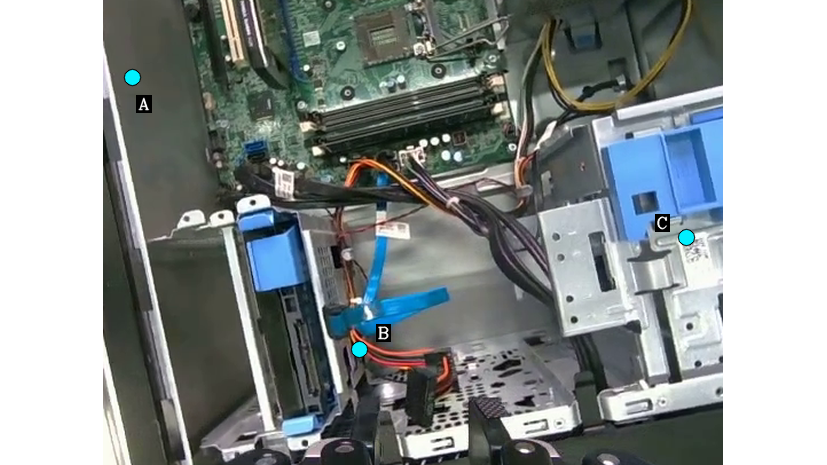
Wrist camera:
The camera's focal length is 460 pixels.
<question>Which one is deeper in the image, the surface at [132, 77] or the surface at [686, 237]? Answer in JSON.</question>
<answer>{"estimate": "surface at [132, 77]"}</answer>
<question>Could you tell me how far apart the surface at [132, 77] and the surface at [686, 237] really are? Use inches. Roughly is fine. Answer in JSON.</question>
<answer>{"estimate_in": 12}</answer>
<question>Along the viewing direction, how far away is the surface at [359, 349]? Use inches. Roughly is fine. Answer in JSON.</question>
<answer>{"estimate_in": 12}</answer>
